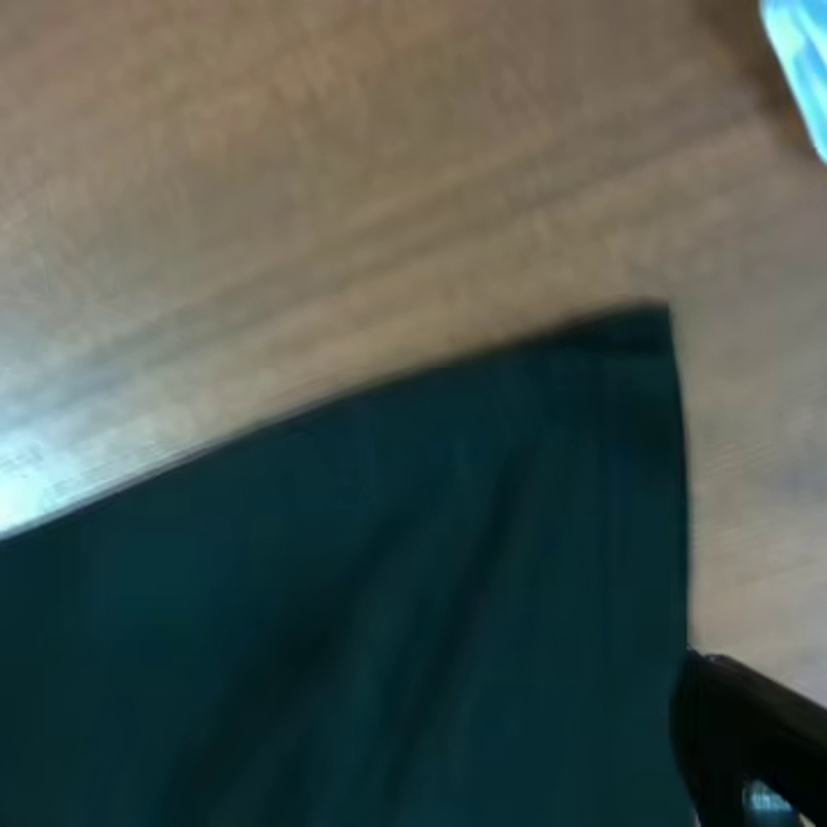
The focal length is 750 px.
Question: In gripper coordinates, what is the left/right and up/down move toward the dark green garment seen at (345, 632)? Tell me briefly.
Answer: Move the gripper 0.004 meters right and 0.084 meters down.

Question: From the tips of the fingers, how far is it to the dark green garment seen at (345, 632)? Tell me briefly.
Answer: 0.136 meters away.

